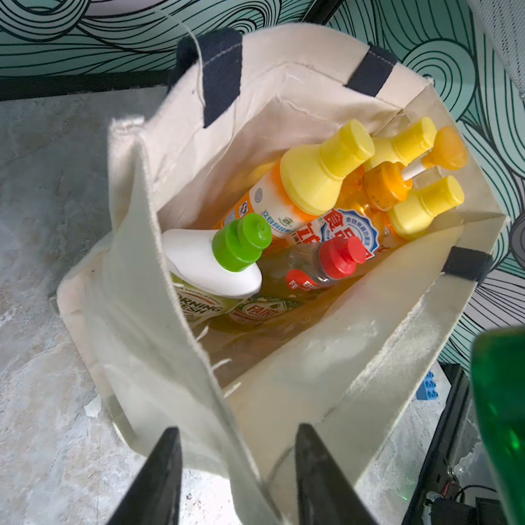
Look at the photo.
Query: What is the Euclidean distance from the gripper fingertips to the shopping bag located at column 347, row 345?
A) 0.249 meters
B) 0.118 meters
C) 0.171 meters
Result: B
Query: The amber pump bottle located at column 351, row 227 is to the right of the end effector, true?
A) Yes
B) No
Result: A
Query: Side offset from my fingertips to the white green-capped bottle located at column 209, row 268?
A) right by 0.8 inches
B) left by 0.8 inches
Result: B
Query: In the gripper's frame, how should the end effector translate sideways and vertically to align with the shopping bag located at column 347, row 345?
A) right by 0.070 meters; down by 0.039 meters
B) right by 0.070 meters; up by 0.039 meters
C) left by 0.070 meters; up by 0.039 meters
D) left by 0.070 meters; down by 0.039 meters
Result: A
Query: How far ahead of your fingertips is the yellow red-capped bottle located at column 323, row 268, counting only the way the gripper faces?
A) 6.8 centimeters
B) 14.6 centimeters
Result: B
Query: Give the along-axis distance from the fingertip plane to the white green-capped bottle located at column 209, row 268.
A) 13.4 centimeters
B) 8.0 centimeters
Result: A
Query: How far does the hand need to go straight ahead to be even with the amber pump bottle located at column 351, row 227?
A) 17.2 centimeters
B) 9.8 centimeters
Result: A
